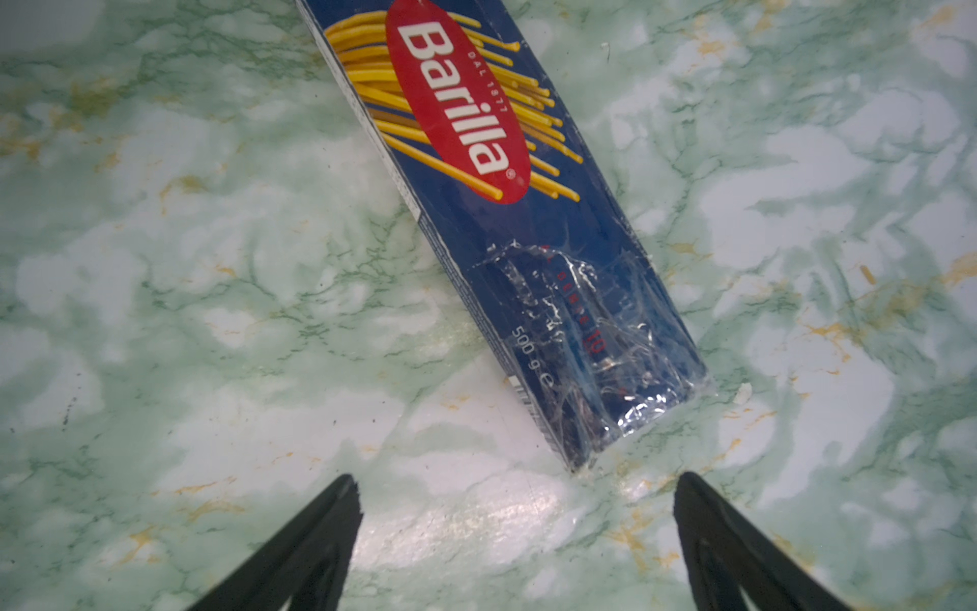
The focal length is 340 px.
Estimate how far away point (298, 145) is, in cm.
16.1
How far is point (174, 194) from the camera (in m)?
0.158
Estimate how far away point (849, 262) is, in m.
0.166
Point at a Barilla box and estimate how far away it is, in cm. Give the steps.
Position in the image: (442, 79)
Opposite edges: (428, 240), (587, 150)
Apparent span = √((587 - 428)² + (240 - 150)²) = 183 px
Physical span ≈ 6.9 cm
Distance = focal length × physical span / apparent span = 340 × 6.9 / 183 = 12.8 cm
